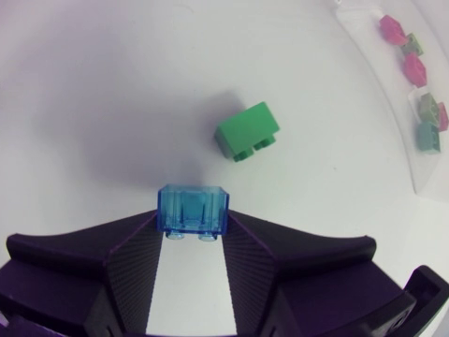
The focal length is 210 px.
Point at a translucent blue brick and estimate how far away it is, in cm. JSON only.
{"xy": [195, 211], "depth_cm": 9.0}
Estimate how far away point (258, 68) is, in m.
0.150
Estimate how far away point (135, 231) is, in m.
0.064
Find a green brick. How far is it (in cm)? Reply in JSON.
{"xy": [249, 131], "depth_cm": 11.3}
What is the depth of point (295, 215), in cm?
14.0
